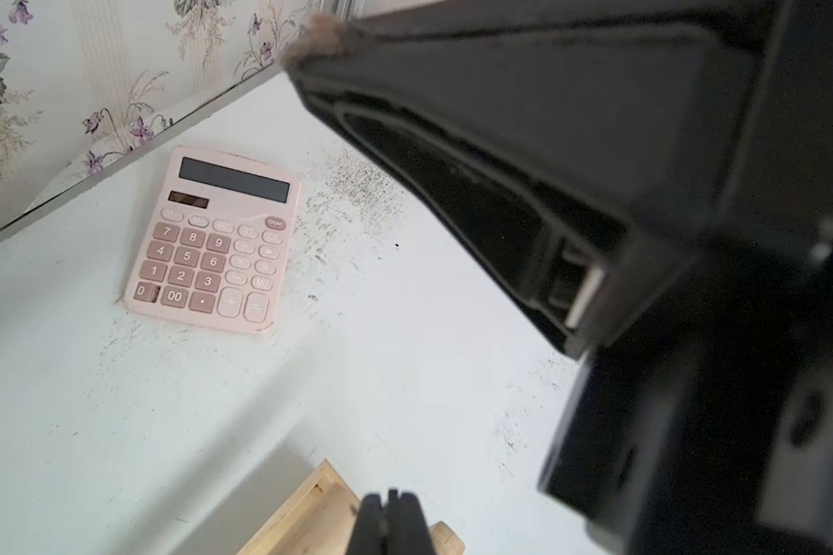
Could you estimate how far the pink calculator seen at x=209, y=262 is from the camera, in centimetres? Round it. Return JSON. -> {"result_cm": 41}
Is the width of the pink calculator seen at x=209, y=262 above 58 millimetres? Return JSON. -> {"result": true}
